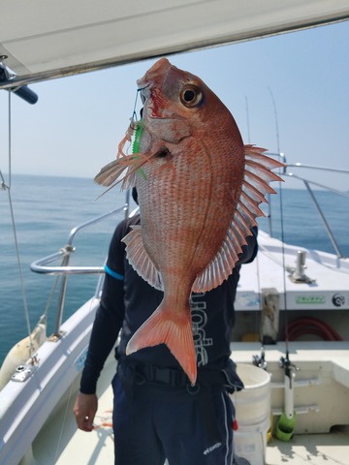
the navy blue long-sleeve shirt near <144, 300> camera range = 1.80 m
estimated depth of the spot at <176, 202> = 1.14 m
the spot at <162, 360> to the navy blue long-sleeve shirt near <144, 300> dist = 0.18 m
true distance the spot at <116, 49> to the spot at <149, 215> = 0.75 m
